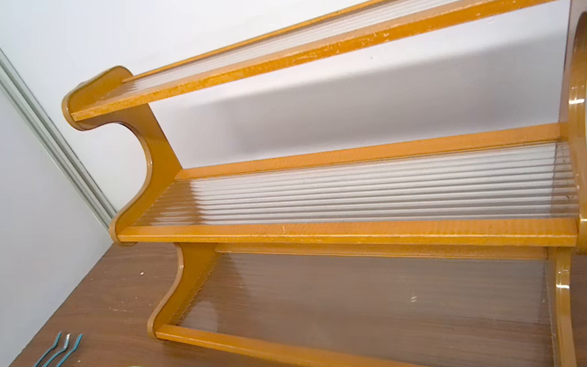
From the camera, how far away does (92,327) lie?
0.587 m

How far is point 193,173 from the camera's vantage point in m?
0.536

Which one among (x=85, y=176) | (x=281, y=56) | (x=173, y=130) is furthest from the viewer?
(x=85, y=176)

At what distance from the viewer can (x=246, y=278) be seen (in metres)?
0.575

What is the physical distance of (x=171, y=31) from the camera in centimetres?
60.3

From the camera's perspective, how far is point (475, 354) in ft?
1.188

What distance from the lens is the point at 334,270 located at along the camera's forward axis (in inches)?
20.48

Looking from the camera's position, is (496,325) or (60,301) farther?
(60,301)

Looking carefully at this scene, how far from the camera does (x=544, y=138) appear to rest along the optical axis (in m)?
0.347

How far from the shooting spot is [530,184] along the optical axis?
31.4cm

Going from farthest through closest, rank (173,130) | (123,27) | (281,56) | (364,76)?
(173,130) > (123,27) > (364,76) > (281,56)

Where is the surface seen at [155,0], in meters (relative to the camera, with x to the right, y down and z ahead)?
(-0.204, -0.244, 0.586)

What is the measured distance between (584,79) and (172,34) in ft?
1.708

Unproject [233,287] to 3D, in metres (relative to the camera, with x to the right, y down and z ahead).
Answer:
(-0.094, 0.154, 0.567)

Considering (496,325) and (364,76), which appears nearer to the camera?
(496,325)

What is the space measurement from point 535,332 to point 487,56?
1.009 ft

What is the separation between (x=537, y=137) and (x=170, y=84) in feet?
1.092

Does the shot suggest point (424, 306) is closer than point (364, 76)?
Yes

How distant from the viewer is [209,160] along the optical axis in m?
0.710

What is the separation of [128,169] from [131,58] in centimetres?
23.1

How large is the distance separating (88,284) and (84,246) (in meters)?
0.155

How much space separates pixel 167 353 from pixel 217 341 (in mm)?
98

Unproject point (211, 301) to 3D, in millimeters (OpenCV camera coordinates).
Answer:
(-126, 171, 552)
